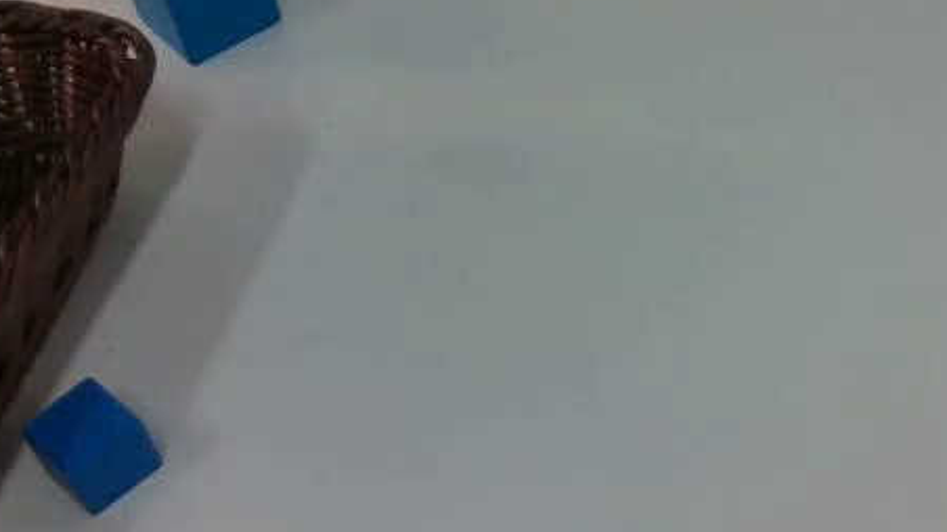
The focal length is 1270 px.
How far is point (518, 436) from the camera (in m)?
0.46
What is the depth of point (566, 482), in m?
0.45
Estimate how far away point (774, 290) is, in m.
0.51
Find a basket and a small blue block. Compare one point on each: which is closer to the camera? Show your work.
Basket: pixel (59, 78), depth ≈ 51.7 cm
Small blue block: pixel (97, 449), depth ≈ 43.1 cm
Compare the depths: 43.1 < 51.7
Answer: small blue block
